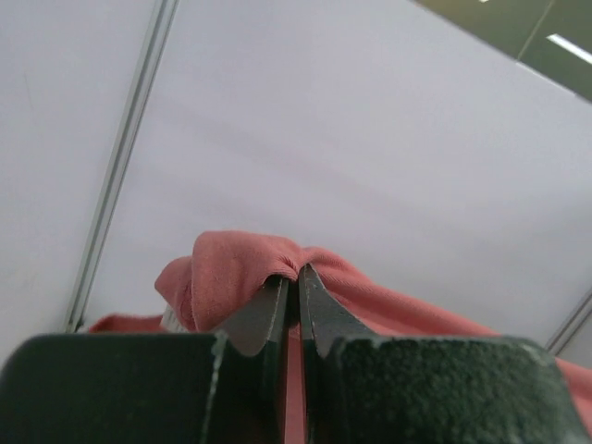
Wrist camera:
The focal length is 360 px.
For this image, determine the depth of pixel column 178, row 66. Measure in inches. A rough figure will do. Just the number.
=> 28
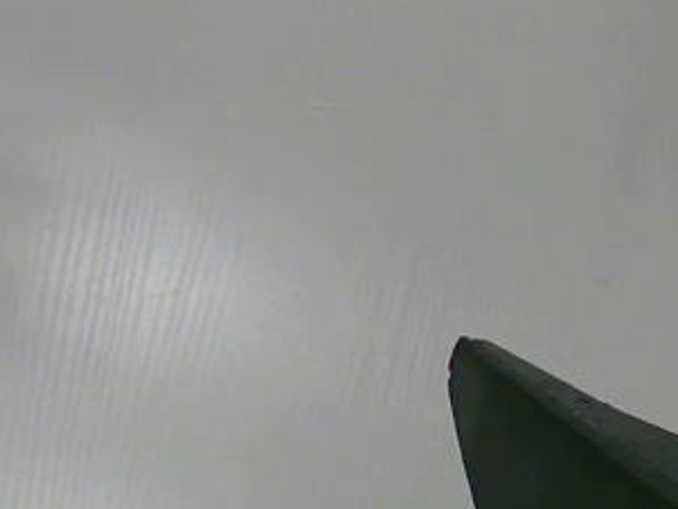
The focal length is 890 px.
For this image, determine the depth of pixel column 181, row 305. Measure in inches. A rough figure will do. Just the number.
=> 13
